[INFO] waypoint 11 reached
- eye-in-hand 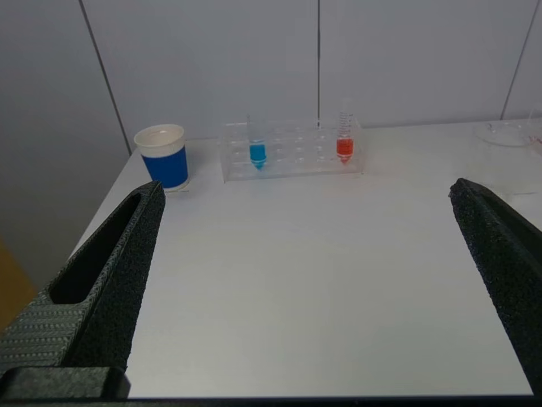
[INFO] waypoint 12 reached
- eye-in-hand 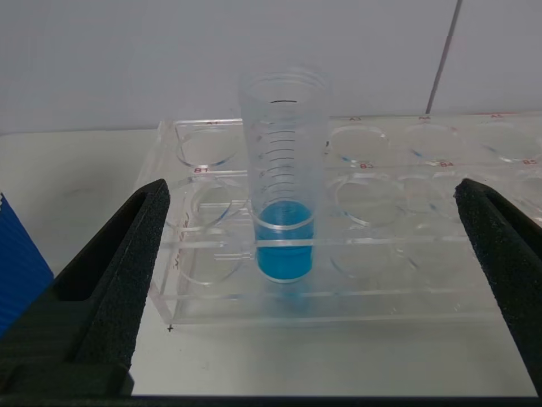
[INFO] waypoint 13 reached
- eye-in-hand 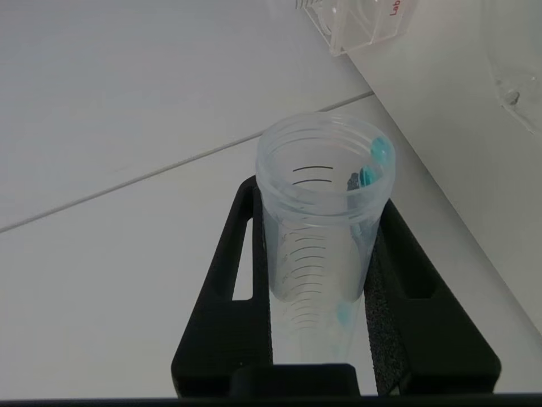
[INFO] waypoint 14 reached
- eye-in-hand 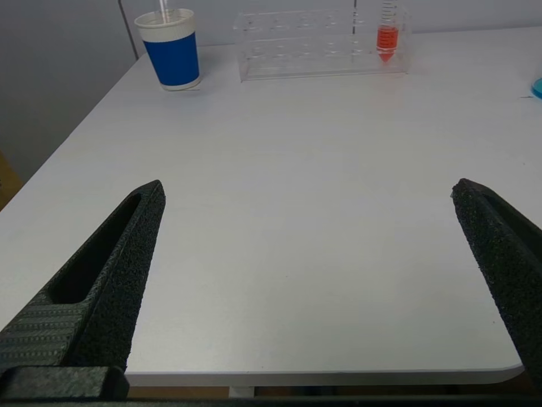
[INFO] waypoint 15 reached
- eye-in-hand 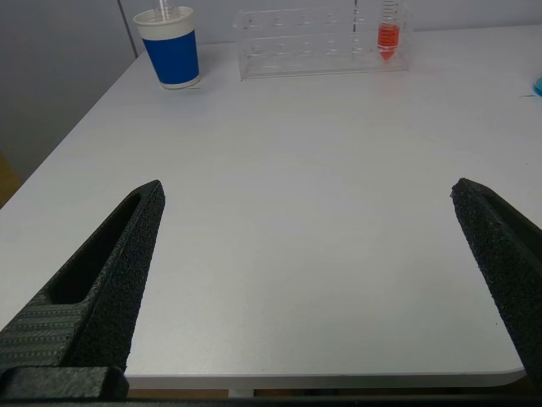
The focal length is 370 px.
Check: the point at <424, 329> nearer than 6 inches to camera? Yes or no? No
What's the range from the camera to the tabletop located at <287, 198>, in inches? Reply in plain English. Depth: 12.5 inches.
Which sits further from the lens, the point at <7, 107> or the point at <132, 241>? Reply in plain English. The point at <7, 107>, by depth.
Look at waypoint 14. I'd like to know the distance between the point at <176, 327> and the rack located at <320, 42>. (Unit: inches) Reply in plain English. About 17.9 inches.
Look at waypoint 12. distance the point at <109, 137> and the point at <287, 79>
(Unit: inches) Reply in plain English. The distance is about 6.4 inches.
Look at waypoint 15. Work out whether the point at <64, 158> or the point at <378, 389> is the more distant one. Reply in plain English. The more distant is the point at <64, 158>.
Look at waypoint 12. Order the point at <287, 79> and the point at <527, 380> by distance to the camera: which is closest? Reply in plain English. That would be the point at <527, 380>.
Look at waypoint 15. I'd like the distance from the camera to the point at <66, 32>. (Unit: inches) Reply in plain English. 28.3 inches from the camera.
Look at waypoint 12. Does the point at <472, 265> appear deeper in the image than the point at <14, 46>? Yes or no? No
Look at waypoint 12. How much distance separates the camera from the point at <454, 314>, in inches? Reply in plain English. Approximately 7.6 inches.
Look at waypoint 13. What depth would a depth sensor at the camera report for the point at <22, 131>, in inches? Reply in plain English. Estimated at 15.5 inches.
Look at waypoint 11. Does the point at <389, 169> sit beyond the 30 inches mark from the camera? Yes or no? No
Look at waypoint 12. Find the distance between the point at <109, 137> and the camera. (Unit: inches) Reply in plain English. I'd estimate 12.7 inches.
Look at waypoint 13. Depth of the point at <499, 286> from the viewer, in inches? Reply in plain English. The point at <499, 286> sits about 13.2 inches away.
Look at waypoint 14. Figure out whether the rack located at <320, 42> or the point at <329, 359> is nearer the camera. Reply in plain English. The point at <329, 359>, it seems.
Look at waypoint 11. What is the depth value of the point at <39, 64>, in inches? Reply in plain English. It's 27.2 inches away.
